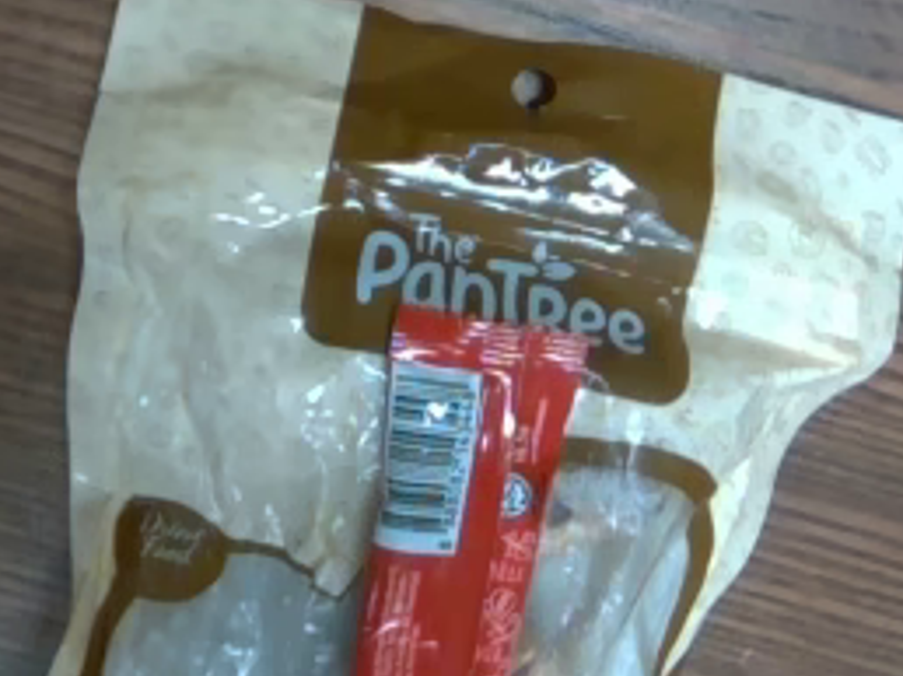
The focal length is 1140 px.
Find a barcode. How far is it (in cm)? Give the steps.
Pixel: (435, 394)
Edge pixels: (420, 550), (437, 368)
Size in the image = sqrt((437 - 420)^2 + (550 - 368)^2) = 183 px
Actual size: about 3.2 cm
Depth = focal length * actual size / size in the image = 1140 * 3.2 / 183 = 19.9 cm
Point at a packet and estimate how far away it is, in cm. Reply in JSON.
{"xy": [351, 159], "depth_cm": 20.3}
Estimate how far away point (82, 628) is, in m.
0.22
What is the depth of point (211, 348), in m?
0.20
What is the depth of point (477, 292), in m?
0.20
